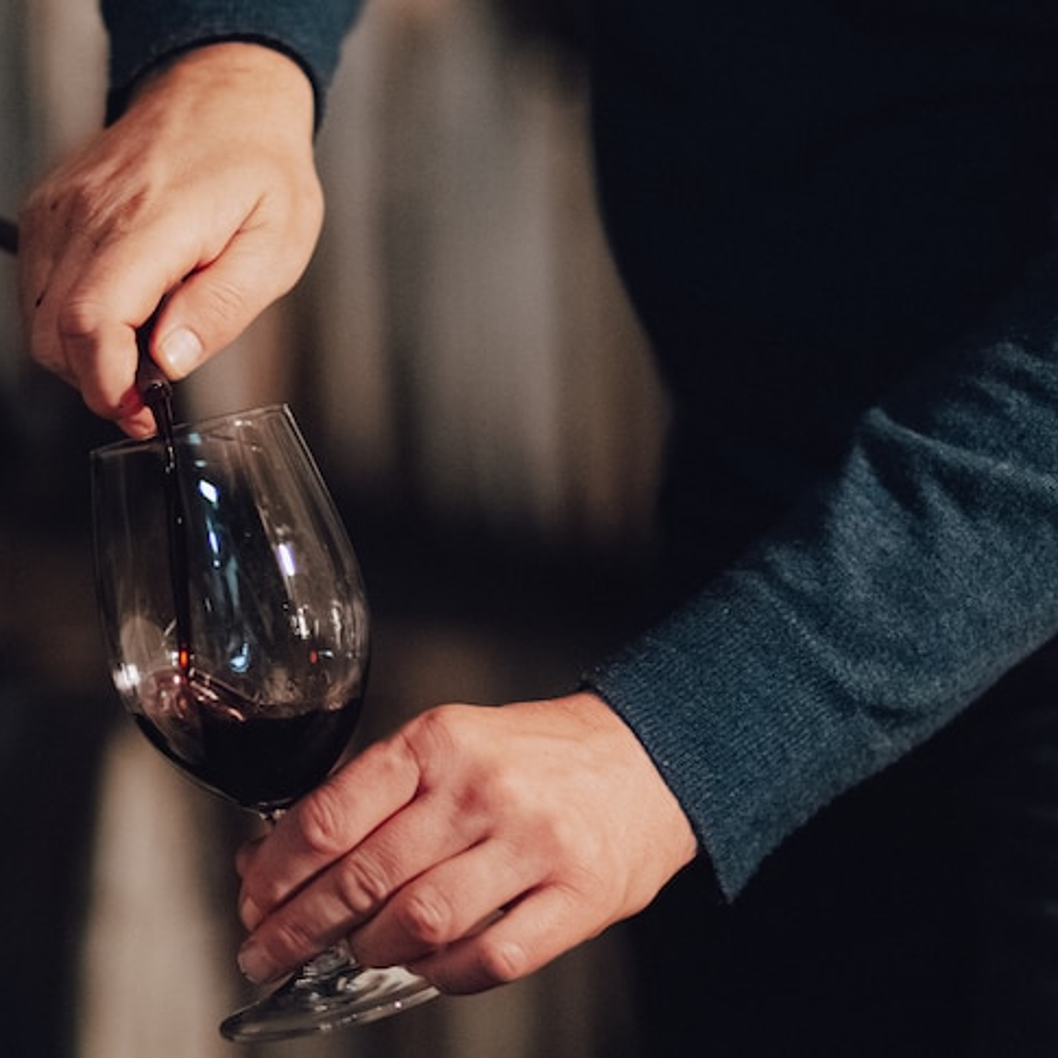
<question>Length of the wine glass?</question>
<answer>Judging from the image, the wine glass is about 20.0 cm long.</answer>
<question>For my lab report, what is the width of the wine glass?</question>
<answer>In reality, the wine glass is 8.3 cm wide.</answer>
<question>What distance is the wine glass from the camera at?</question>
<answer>The wine glass has a depth from the camera of 84.7 cm.</answer>
